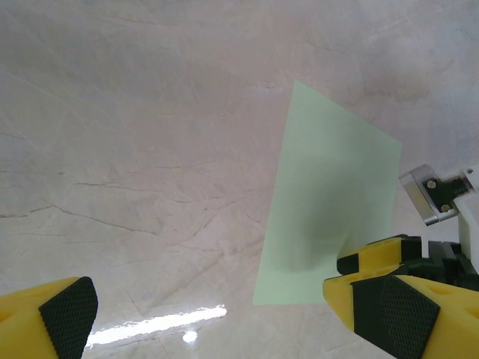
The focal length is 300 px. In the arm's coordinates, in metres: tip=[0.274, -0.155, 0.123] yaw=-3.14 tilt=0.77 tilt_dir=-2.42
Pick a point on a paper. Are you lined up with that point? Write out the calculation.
Paper: pixel (333, 201)
Spot straight below the gripper: (134, 241)
Offset right in the image ≈ 0.189 m
Offset up in the image ≈ 0.018 m
Image right, in the arm's axes = (cos(yaw), sin(yaw)) = (cos(-3.14), sin(-3.14)) = (-1.000, -0.002)
Image up, in the arm's axes = (-sin(yaw), cos(yaw)) = (0.002, -1.000)
Move = offset right × image right + offset up × image up = 0.189 × (-1.000, -0.002) + 0.018 × (0.002, -1.000) = (-0.189, -0.018) m
Goal = tip + move = (0.274, -0.155) + (-0.189, -0.018) = (0.085, -0.173) m
Distance to move = √((-0.189)² + (-0.018)²) = 0.190 m
Lined up (within 0.02 m)? 0.190 ≥ 0.02, so no
